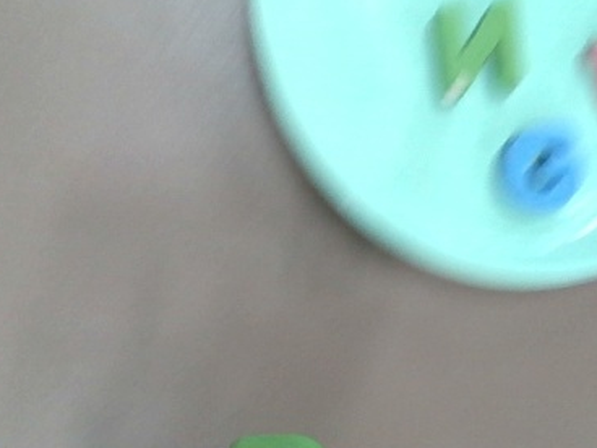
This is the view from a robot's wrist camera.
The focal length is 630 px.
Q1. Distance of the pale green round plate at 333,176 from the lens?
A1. about 8.1 inches

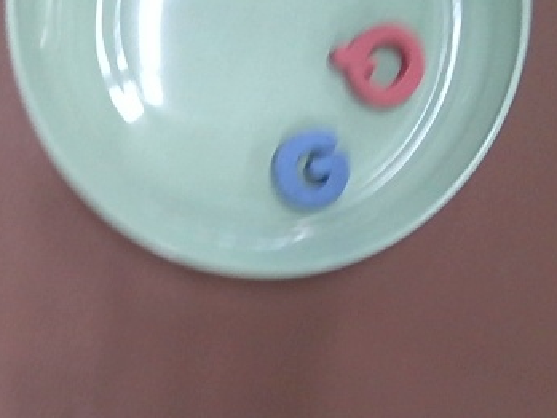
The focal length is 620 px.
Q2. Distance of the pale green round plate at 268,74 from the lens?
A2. about 10.3 inches

